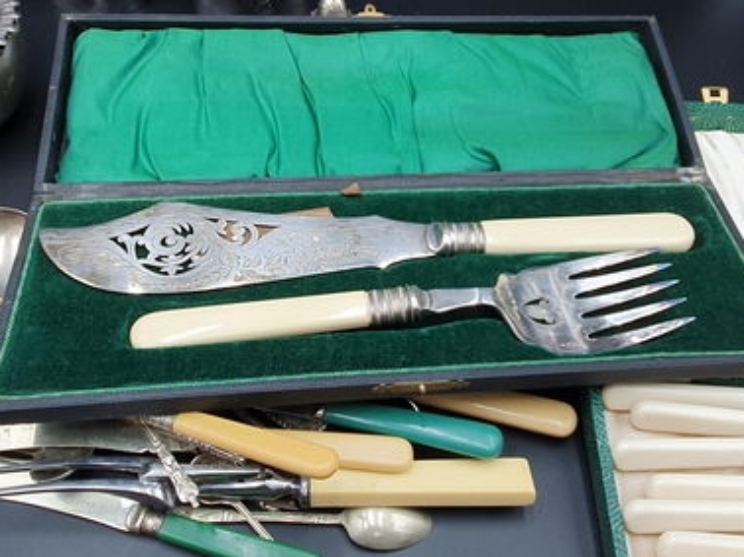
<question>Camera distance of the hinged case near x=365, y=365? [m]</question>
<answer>The depth is 0.541 metres.</answer>
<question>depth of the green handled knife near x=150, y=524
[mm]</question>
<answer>Roughly 530 millimetres.</answer>
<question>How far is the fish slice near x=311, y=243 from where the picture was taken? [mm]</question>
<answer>Close to 584 millimetres.</answer>
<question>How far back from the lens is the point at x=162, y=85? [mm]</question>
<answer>653 millimetres, roughly.</answer>
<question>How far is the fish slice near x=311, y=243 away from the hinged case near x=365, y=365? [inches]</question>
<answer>Straight line: 3.0 inches.</answer>
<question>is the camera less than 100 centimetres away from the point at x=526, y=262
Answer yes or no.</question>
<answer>Yes.</answer>
